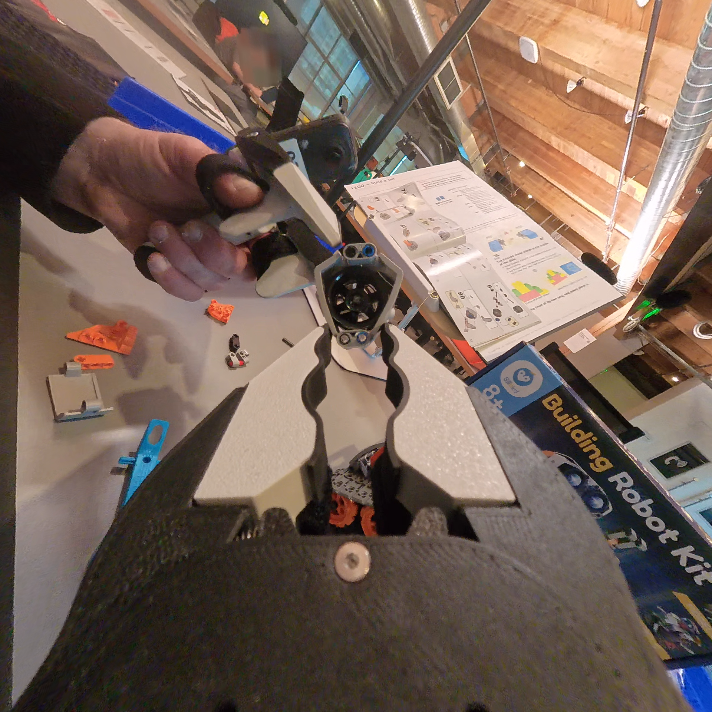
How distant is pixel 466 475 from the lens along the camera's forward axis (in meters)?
0.068

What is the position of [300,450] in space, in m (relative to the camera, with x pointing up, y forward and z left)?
(-0.023, 0.073, 0.013)

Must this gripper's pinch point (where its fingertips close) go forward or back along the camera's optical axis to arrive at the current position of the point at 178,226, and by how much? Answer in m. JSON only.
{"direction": "forward", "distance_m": 0.063}

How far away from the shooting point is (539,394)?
14.02 inches

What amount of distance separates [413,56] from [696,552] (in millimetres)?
6973

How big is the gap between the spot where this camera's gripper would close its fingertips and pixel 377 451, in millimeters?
180

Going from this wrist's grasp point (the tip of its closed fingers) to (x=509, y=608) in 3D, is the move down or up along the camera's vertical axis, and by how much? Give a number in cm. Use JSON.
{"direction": "down", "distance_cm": 5.3}

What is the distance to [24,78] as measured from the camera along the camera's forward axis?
178mm

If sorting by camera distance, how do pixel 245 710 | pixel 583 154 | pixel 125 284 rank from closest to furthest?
1. pixel 245 710
2. pixel 125 284
3. pixel 583 154

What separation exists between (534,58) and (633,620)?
506.9 centimetres

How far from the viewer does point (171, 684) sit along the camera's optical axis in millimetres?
38

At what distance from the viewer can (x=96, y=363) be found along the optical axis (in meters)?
0.217

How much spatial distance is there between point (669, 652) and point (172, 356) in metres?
0.538

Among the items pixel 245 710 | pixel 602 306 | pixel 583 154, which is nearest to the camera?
pixel 245 710

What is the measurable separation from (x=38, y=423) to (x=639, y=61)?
4.646 meters

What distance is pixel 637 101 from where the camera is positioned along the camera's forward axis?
8.297 feet

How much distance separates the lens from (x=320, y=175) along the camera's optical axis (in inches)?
10.65

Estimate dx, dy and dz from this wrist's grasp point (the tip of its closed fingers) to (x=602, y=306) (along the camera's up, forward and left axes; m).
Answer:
(0.061, 0.309, -0.379)

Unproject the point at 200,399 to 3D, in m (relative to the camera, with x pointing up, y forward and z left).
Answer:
(-0.039, 0.264, 0.137)

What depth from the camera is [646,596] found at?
0.291m

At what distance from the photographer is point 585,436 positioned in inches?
12.89

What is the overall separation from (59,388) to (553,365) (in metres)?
1.463

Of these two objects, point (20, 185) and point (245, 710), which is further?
point (20, 185)

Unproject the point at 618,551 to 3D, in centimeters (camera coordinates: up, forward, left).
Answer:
(-20.0, 30.5, -26.8)

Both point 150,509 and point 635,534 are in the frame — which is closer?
point 150,509

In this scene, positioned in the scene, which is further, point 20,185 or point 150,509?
point 20,185

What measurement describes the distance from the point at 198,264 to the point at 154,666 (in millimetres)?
220
